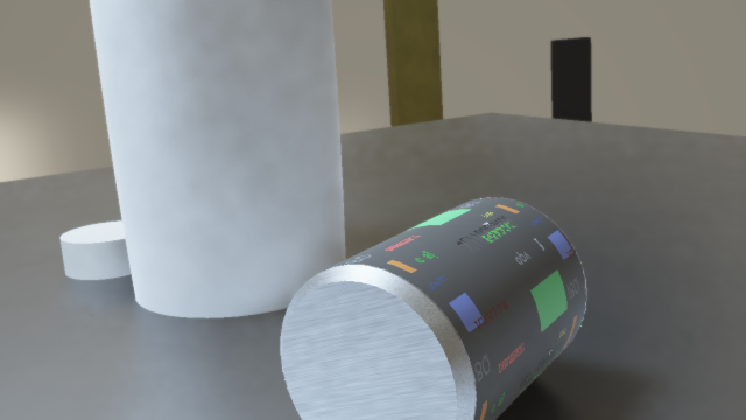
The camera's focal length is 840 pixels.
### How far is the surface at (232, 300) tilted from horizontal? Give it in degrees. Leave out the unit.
88

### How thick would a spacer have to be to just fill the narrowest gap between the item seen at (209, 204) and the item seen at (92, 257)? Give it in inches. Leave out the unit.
0.6

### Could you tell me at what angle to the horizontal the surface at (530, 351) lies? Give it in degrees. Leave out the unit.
86

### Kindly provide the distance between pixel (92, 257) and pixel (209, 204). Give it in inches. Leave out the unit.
5.4

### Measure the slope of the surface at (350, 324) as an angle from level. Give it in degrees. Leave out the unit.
90

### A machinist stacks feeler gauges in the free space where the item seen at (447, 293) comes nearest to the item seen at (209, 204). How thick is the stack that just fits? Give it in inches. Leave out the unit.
3.9

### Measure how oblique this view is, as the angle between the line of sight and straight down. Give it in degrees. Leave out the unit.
77

